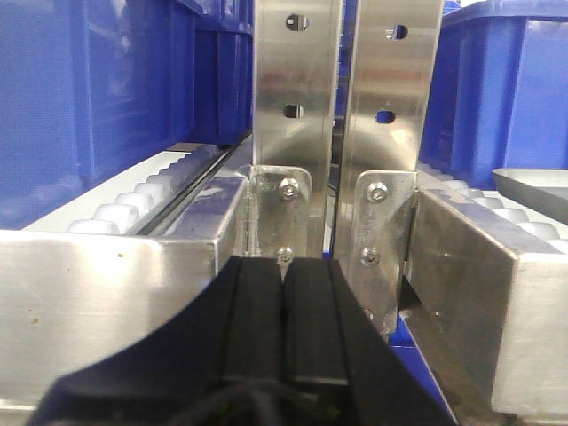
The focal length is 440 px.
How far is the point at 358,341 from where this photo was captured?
76mm

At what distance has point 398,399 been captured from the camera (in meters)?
0.06

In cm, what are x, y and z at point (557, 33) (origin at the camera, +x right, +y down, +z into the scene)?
(24.2, -13.7, 37.6)

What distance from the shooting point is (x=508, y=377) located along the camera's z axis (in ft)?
0.56

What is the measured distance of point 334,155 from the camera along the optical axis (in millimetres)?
266

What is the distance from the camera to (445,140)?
0.51 meters

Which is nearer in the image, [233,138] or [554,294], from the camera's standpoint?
[554,294]

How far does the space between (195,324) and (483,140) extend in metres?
0.41

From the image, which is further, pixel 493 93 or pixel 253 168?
pixel 493 93

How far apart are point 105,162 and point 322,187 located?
0.16 meters

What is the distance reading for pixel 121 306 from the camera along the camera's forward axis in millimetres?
161

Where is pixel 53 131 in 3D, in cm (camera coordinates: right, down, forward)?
(-13.2, -3.7, 26.5)

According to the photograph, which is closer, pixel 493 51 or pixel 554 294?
pixel 554 294

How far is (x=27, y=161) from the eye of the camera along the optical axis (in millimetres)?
246

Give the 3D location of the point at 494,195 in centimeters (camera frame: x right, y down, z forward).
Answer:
(21.6, 0.2, 43.1)

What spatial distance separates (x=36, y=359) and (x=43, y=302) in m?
0.02

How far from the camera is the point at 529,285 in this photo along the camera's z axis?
16.9 centimetres

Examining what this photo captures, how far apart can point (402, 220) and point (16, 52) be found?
0.23 m

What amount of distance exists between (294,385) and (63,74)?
257mm

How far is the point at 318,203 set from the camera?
27.3 cm

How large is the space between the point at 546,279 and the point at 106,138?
0.927 feet

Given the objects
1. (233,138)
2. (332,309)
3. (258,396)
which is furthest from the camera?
(233,138)

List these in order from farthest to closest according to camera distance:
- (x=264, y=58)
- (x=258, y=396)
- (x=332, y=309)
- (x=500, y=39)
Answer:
(x=500, y=39) → (x=264, y=58) → (x=332, y=309) → (x=258, y=396)
